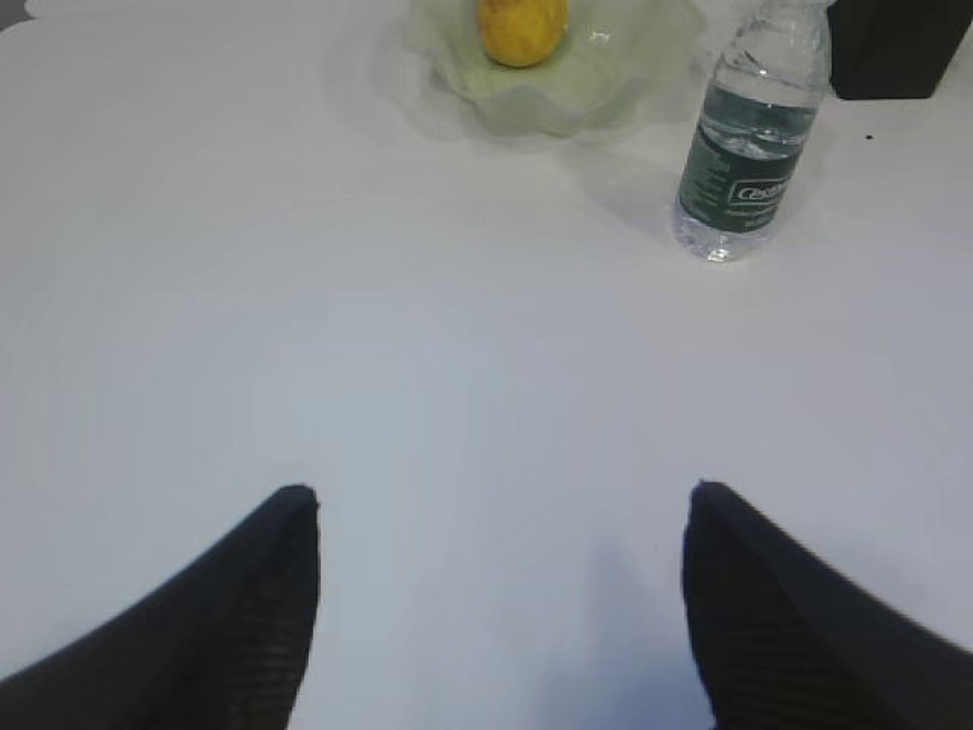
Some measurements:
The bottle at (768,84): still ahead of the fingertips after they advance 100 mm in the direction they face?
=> yes
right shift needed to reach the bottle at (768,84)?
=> yes
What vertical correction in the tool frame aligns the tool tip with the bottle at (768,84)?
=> up by 57 mm
